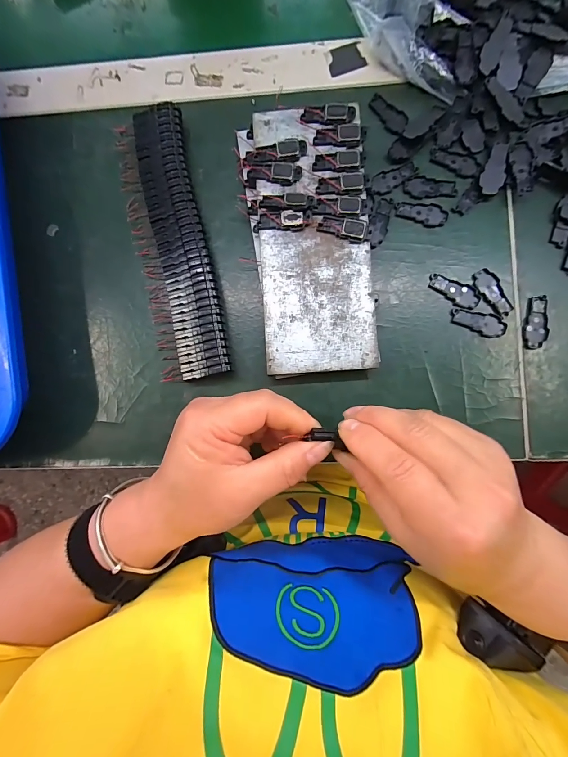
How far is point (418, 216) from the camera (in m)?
0.25
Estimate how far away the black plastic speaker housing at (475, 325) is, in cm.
24.4
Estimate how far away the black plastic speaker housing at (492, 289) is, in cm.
24.5
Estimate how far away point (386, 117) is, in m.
0.26
